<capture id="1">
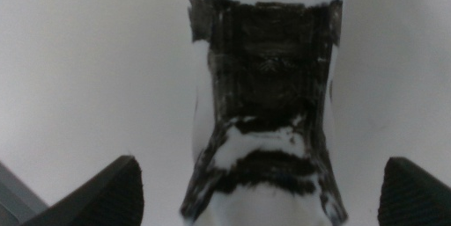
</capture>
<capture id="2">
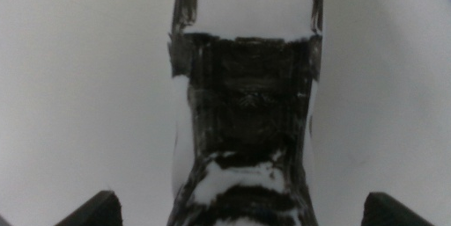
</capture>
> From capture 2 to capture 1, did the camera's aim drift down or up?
down
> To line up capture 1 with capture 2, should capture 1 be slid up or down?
down
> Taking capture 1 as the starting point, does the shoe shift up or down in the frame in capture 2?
down
